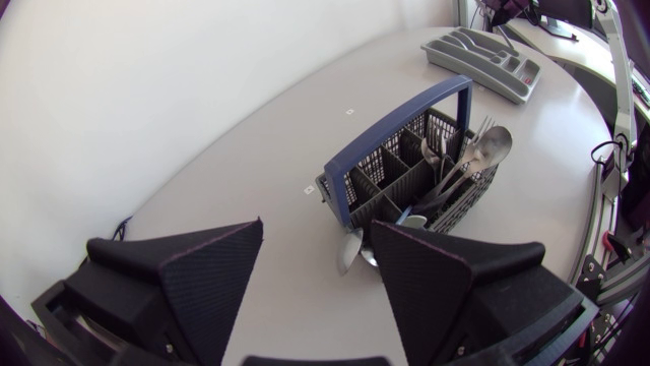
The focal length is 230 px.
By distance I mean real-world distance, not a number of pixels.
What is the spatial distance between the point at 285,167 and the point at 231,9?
0.47 meters

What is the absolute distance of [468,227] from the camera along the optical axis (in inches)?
11.90

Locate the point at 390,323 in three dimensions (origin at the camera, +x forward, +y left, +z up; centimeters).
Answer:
(25.7, -10.6, -22.2)

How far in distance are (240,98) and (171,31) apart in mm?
304

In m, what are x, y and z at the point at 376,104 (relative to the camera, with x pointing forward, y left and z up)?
(0.549, -0.152, 0.154)

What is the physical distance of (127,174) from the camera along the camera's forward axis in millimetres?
540

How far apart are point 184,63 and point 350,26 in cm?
59.2

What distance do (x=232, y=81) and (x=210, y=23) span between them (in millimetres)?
191

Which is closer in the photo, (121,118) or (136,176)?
(121,118)

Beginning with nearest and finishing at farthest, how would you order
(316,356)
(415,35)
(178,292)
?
(178,292)
(316,356)
(415,35)

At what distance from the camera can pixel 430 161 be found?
27.1cm

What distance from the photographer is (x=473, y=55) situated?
488 mm

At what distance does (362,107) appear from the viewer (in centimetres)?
55.8

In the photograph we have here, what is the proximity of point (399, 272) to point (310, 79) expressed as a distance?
28.78 inches

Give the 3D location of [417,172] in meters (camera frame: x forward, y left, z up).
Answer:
(0.276, -0.132, -0.008)

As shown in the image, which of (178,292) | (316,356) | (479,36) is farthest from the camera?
(479,36)

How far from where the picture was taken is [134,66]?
42.2 centimetres

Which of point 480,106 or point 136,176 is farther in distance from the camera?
point 136,176

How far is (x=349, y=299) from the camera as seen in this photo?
0.981ft

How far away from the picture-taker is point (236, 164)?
57.0 cm

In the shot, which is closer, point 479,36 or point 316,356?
point 316,356

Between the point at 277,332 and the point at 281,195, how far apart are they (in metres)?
0.27

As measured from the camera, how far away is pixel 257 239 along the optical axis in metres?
0.10
